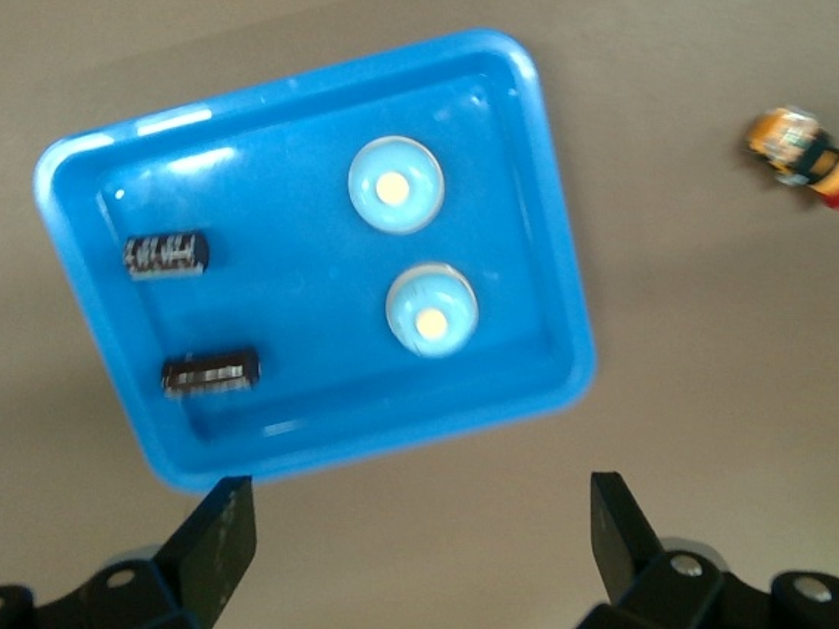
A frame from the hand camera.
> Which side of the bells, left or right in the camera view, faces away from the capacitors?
right
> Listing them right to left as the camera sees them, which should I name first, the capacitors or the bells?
the bells
